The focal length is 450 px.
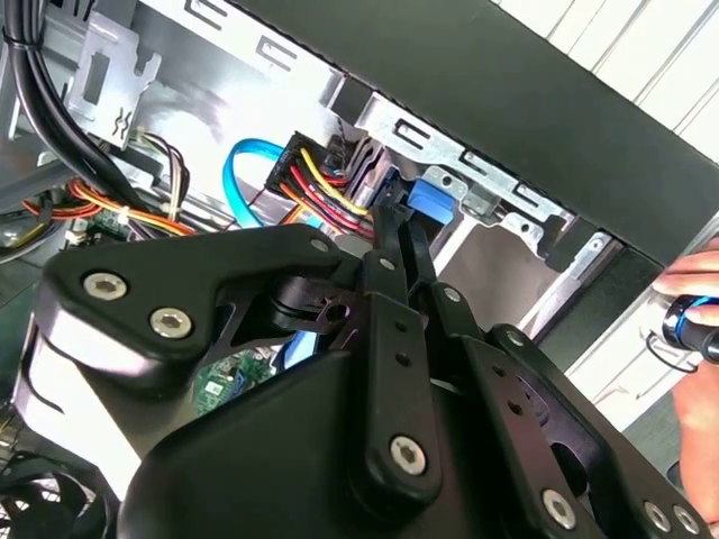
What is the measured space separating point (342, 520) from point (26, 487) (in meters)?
0.384

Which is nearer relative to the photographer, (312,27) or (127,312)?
(127,312)

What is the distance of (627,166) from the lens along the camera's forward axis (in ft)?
0.459

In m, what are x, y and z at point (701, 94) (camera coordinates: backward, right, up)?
(-0.297, 0.232, 0.116)

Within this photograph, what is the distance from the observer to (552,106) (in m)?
0.131

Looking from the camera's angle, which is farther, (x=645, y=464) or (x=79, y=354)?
(x=645, y=464)

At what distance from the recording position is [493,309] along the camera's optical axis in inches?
9.26

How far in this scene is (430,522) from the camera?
0.209 feet

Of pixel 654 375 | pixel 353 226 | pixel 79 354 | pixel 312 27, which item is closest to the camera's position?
pixel 79 354

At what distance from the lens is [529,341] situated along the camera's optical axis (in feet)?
0.400

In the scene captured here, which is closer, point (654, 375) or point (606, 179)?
point (606, 179)

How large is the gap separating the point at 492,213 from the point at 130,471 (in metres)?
0.139

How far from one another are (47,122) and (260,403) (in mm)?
175

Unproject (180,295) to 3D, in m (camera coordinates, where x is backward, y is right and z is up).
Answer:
(-0.078, -0.031, -0.005)

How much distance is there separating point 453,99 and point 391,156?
0.131 ft

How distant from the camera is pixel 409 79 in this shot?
0.128 metres

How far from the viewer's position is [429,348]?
0.115 metres

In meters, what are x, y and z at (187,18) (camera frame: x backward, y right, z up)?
(-0.123, -0.048, 0.070)

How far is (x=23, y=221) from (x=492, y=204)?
319mm

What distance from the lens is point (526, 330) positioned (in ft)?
0.576

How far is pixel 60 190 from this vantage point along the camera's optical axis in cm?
28.8

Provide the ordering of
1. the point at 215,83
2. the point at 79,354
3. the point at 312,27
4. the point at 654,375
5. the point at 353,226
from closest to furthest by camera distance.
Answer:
the point at 79,354 → the point at 312,27 → the point at 353,226 → the point at 215,83 → the point at 654,375
